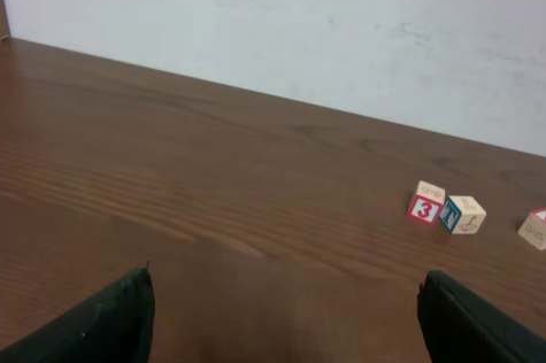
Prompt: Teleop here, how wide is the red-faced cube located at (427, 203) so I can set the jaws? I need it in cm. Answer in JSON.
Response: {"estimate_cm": 3.0}

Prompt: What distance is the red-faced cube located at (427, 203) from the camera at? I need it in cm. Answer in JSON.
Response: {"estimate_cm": 39.2}

